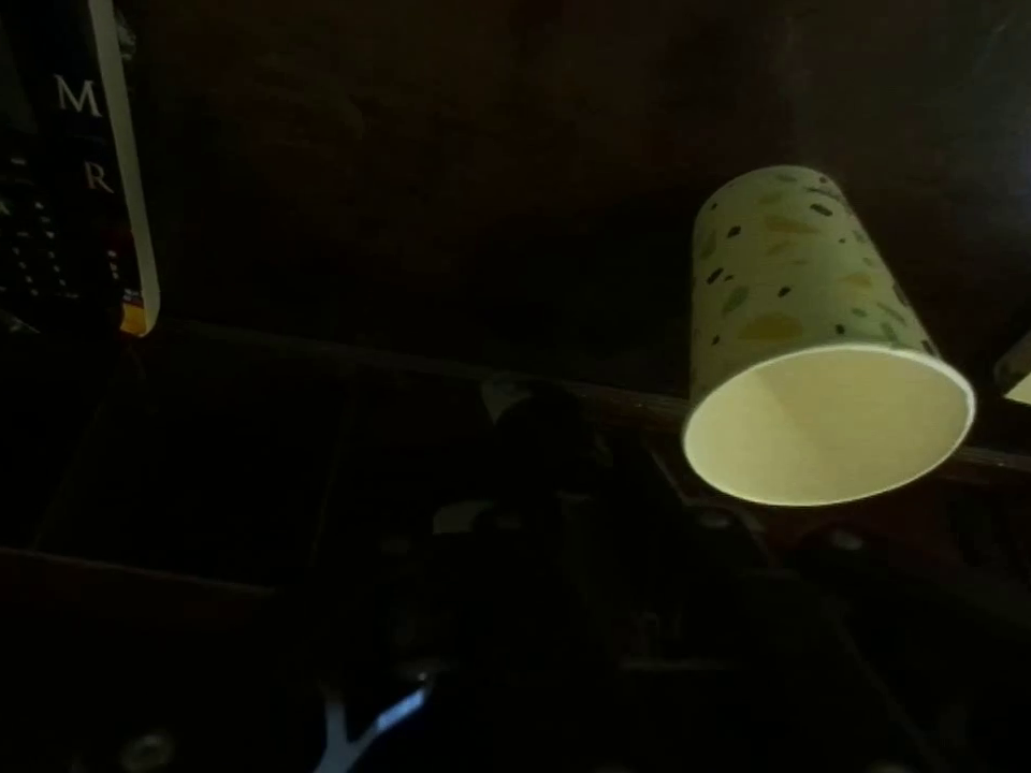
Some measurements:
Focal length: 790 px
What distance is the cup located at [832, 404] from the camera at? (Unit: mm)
292
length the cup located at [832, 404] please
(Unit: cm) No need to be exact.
12
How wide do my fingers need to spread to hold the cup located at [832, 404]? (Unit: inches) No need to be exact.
3
